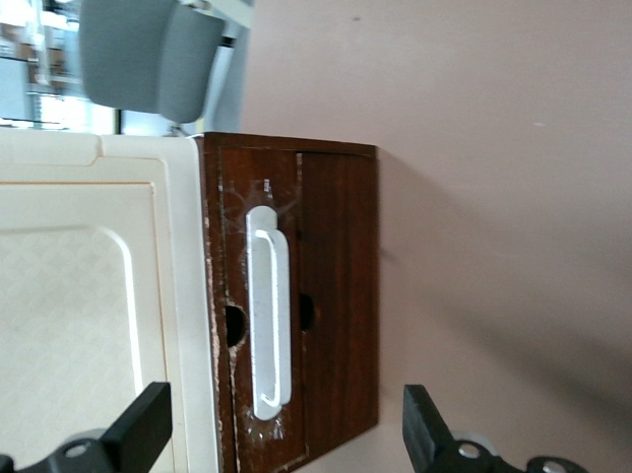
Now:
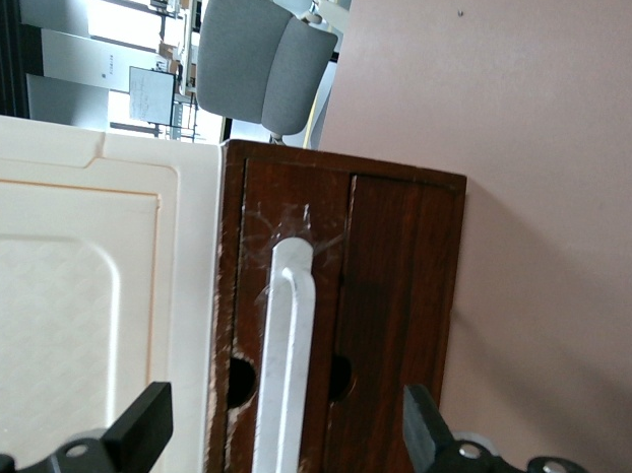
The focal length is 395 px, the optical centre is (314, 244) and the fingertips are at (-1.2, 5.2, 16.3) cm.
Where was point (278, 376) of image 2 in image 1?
[264, 315]
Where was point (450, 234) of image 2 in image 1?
[370, 192]
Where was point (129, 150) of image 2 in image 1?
[123, 148]
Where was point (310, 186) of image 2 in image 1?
[267, 164]
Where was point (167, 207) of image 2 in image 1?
[159, 192]
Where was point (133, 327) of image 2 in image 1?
[145, 293]
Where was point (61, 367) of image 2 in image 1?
[91, 335]
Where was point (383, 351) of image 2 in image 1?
[335, 287]
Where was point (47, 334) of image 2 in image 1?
[77, 308]
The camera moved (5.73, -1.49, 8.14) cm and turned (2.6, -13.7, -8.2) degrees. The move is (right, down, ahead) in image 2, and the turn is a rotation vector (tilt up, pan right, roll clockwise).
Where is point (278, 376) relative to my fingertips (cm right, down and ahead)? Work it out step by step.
Same point in image 1: (264, 315)
Lens distortion: small
Corrected for the turn = (264, 315) rotated by (-2.6, 13.7, 8.2) degrees = (348, 332)
Disparity in x = 348 - 278 = 70 px
Pixels from centre = 348 - 314 = 34 px
Depth = (focal length * move right - pixels from centre * move ahead) / disparity = (395 * 5.73 - 34 * 8.14) / 70 = (2263.35 - 276.76) / 70 = 1986.59 / 70 = 28.4 cm
Right of the camera = (x - centre x) * depth / focal length = (278 - 314) * 28.4 / 395 = -2.6 cm
Down from the camera = (y - centre y) * depth / focal length = (376 - 244) * 28.4 / 395 = 9.5 cm
Offset = (right, down, depth) - fingertips = (-2.6, 9.5, 28.4) - (-1.2, 5.2, 16.3) = (-1.4, 4.3, 12.1) cm
Between the fingers? no
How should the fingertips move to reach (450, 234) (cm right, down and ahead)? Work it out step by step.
Same point in image 1: (370, 192)
Lens distortion: small
Corrected for the turn = (370, 192) rotated by (-2.6, 13.7, 8.2) degrees = (477, 223)
Disparity in x = 477 - 450 = 27 px
Pixels from centre = 477 - 314 = 163 px
Depth = (focal length * move right - pixels from centre * move ahead) / disparity = (395 * 5.73 - 163 * 8.14) / 27 = (2263.35 - 1326.82) / 27 = 936.53 / 27 = 34.7 cm
Right of the camera = (x - centre x) * depth / focal length = (450 - 314) * 34.7 / 395 = 11.9 cm
Down from the camera = (y - centre y) * depth / focal length = (234 - 244) * 34.7 / 395 = -0.9 cm
Offset = (right, down, depth) - fingertips = (11.9, -0.9, 34.7) - (-1.2, 5.2, 16.3) = (13.1, -6.1, 18.4) cm
Between the fingers? no
